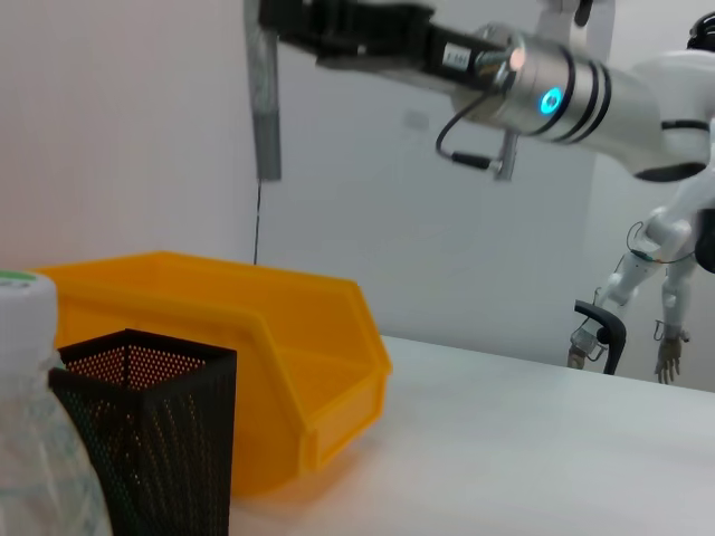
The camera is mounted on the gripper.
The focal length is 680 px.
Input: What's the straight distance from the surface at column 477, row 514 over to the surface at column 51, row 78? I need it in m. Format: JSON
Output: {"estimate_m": 0.452}
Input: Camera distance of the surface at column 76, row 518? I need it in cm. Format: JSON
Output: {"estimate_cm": 15.7}
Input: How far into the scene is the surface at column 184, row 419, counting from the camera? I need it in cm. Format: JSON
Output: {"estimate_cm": 31.0}
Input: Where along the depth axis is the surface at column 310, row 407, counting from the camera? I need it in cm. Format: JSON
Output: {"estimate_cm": 50.8}
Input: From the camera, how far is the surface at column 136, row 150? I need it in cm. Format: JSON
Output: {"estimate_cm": 64.3}
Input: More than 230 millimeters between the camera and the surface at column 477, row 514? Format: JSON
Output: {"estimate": true}
